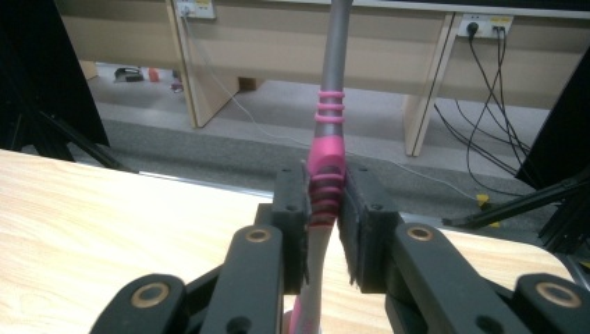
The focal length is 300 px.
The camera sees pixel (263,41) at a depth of 138 centimeters.
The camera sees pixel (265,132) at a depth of 172 centimeters.
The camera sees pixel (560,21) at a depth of 108 centimeters.
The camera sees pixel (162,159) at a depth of 152 centimeters.
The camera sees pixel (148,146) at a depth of 160 centimeters.
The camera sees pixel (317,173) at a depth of 10 centimeters.
